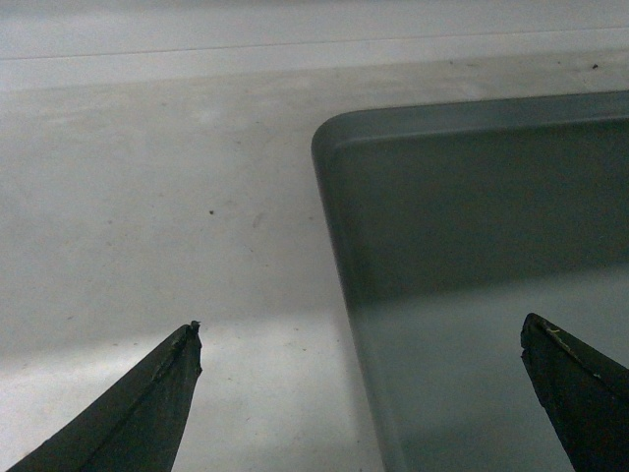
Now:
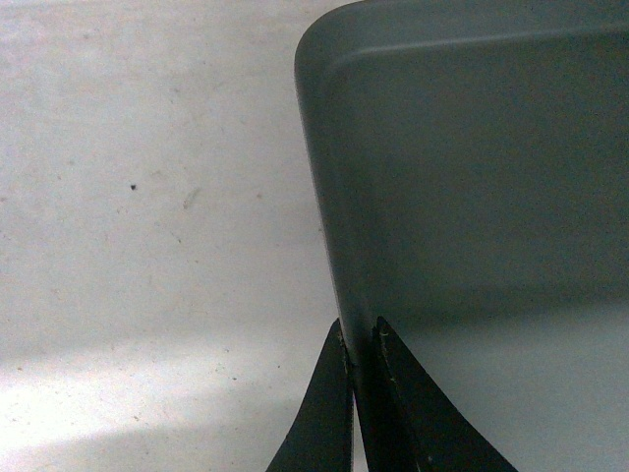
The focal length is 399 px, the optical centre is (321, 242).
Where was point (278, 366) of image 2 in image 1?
[338, 340]
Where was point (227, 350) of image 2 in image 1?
[296, 329]
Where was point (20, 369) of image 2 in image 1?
[135, 344]
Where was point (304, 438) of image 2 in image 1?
on the gripper
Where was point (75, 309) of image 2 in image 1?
[174, 300]
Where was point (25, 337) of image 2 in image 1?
[137, 321]
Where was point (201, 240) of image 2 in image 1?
[269, 250]
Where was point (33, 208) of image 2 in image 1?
[134, 228]
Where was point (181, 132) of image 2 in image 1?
[245, 172]
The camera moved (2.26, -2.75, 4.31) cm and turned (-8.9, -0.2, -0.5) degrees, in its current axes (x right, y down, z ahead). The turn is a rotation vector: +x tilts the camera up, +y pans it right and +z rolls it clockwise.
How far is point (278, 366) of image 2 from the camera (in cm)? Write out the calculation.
Match in image 1: (338, 340)
Lens distortion: small
With the camera's turn undone = (338, 340) rotated by (8.9, 0.2, 0.5) degrees = (338, 276)
Parallax in y = 276 - 366 = -90 px
Pixels from centre = 276 - 242 = 34 px
Depth = (focal length * move down - pixels from centre * move ahead) / parallax = (399 * (-2.75) - 34 * 4.31) / (-90) = (-1097.25 - 146.54) / (-90) = -1243.79 / (-90) = 13.8 cm
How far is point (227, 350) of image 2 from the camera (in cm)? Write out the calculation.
Match in image 1: (296, 329)
Lens distortion: small
With the camera's turn undone = (296, 329) rotated by (8.9, 0.2, 0.5) degrees = (297, 265)
Parallax in y = 265 - 350 = -85 px
Pixels from centre = 265 - 242 = 23 px
Depth = (focal length * move down - pixels from centre * move ahead) / parallax = (399 * (-2.75) - 23 * 4.31) / (-85) = (-1097.25 - 99.13) / (-85) = -1196.38 / (-85) = 14.1 cm
